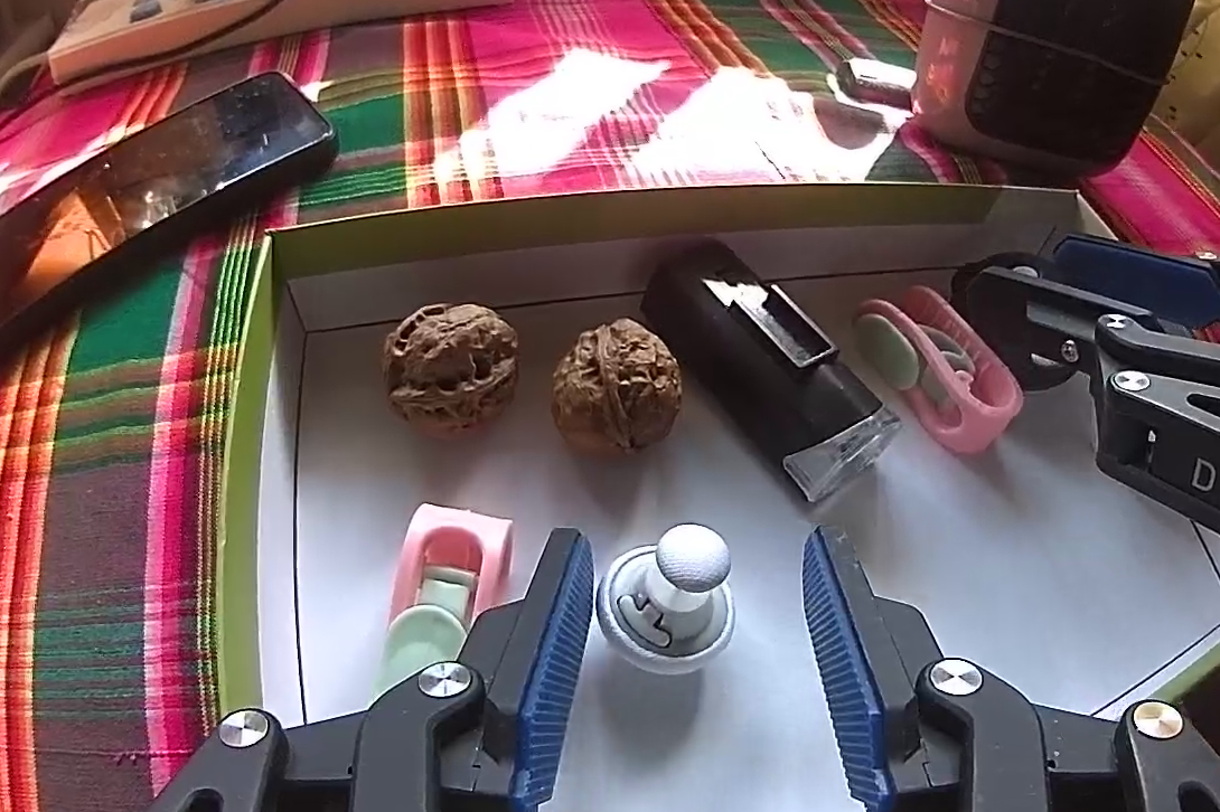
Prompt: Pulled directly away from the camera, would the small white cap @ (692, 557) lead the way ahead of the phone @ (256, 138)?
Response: No.

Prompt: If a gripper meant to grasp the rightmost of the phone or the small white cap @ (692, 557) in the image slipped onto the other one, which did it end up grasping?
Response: The phone.

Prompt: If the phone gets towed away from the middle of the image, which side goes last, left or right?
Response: Right.

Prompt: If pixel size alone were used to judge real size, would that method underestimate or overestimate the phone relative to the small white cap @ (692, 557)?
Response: Underestimate.

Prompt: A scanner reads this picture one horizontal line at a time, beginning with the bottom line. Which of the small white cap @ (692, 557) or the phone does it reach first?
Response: The small white cap.

